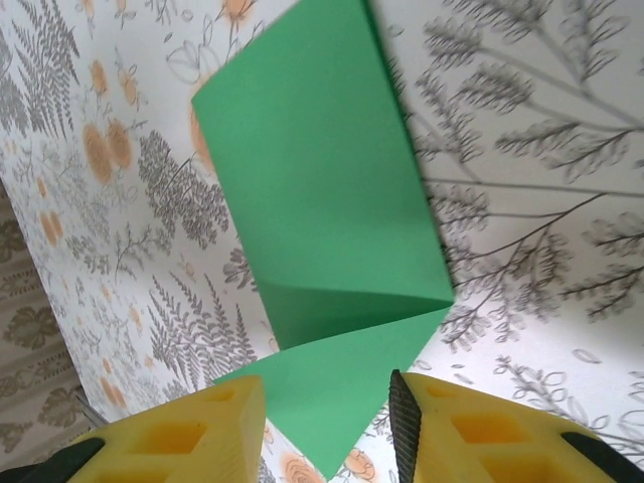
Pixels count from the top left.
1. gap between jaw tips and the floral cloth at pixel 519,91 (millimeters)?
83 millimeters
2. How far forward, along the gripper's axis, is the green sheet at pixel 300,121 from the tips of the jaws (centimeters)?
7.2 centimeters
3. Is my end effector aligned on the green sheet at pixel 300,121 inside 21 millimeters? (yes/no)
No
